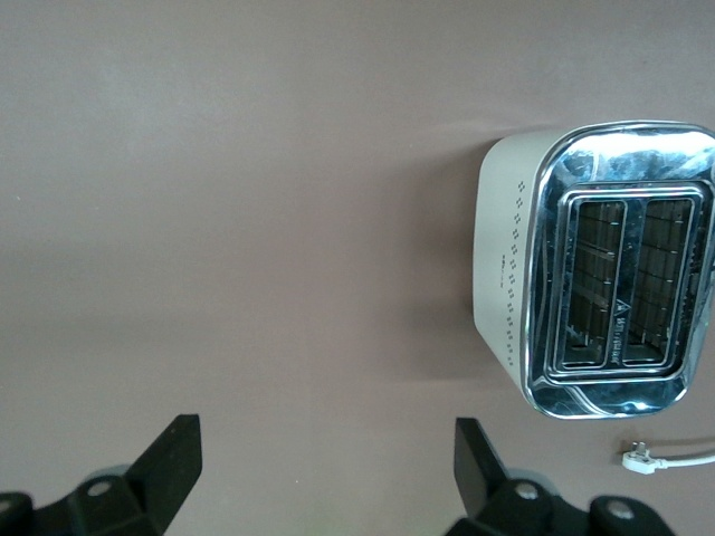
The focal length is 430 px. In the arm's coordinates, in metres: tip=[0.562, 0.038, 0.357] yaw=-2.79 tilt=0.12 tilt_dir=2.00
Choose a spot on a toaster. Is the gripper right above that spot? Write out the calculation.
Toaster: pixel (594, 246)
Where the gripper would land: (345, 249)
Gap right in the image ~ 0.210 m
Gap up in the image ~ 0.030 m
Image right, in the arm's axes = (cos(yaw), sin(yaw)) = (cos(-2.79), sin(-2.79)) = (-0.939, -0.344)
Image up, in the arm's axes = (-sin(yaw), cos(yaw)) = (0.344, -0.939)
Move = gap right * image right + gap up * image up = 0.210 * (-0.939, -0.344) + 0.030 * (0.344, -0.939) = (-0.187, -0.100) m
Target = tip + move = (0.562, 0.038) + (-0.187, -0.100) = (0.375, -0.062) m
Length of the move = sqrt((-0.187)**2 + (-0.100)**2) = 0.212 m
Lined up (within 0.02 m)? 0.212 >= 0.02, so no
